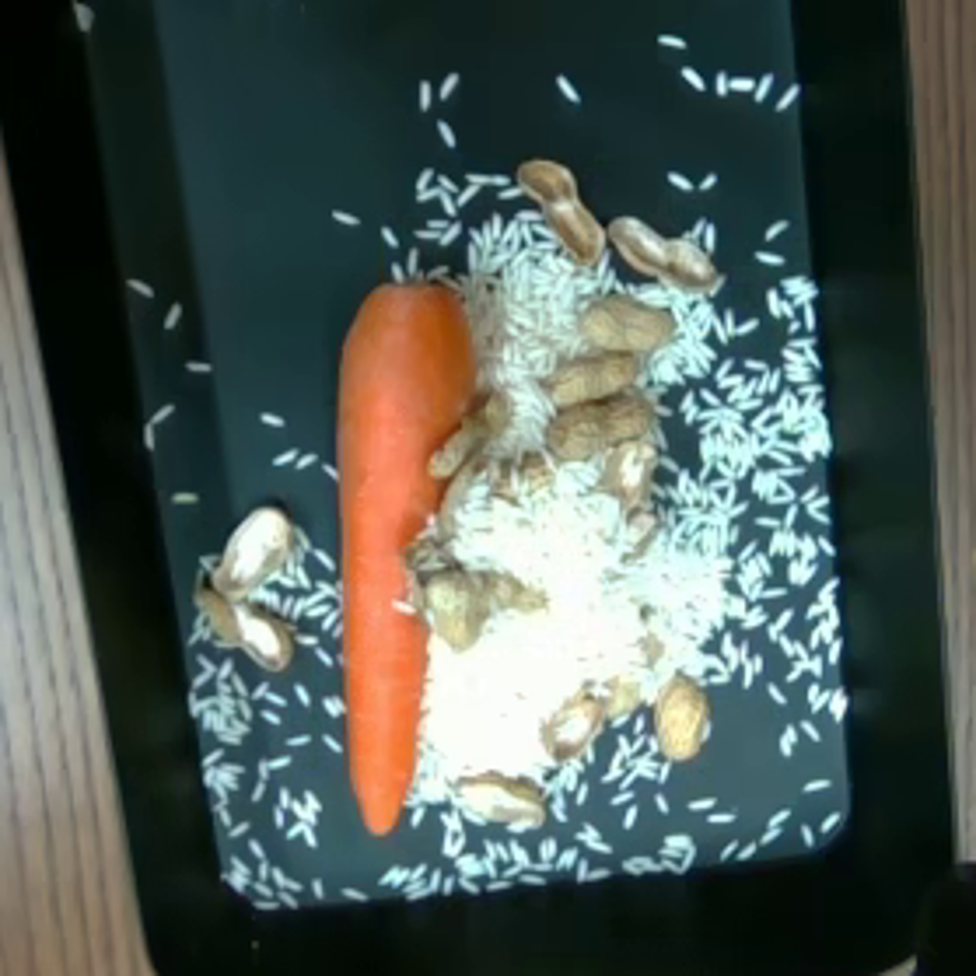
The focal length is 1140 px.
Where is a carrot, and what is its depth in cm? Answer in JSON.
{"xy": [404, 362], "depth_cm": 25.4}
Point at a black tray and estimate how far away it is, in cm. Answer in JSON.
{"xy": [778, 921], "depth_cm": 29.5}
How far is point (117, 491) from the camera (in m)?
0.286
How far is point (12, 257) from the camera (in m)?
0.283
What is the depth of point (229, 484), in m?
0.287
